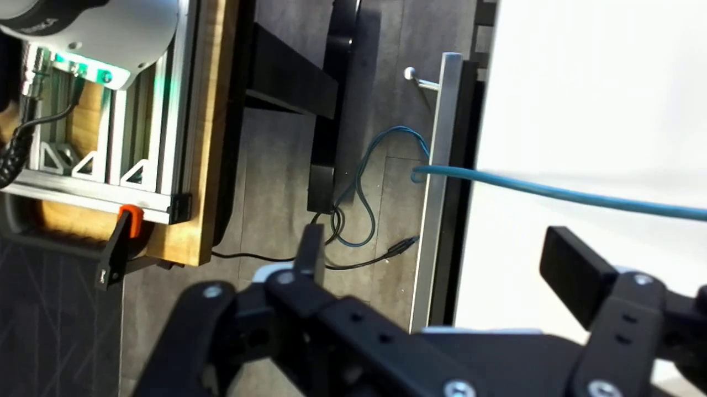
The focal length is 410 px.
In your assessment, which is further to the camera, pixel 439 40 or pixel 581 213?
pixel 439 40

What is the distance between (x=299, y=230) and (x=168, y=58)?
3.013ft

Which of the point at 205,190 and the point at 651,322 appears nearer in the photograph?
the point at 651,322

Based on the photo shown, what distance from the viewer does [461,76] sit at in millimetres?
390

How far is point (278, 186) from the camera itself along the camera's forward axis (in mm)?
1381

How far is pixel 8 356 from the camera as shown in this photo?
1.611 metres

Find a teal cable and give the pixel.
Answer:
[553, 190]

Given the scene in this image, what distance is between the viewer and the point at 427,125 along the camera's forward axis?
1.206 meters

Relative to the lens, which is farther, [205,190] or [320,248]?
[205,190]

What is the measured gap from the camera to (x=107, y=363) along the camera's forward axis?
1533 millimetres

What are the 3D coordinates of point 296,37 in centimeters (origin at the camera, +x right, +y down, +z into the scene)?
(-19.5, -52.9, 131.8)

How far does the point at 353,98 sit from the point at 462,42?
355mm

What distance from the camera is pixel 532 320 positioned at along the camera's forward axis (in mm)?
341

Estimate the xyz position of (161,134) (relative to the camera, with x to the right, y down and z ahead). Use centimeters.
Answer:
(-24.4, -8.2, 50.7)

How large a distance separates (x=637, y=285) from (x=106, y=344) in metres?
1.821

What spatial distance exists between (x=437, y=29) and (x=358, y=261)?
743 mm

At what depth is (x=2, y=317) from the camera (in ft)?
5.244

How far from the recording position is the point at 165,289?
1.552 metres
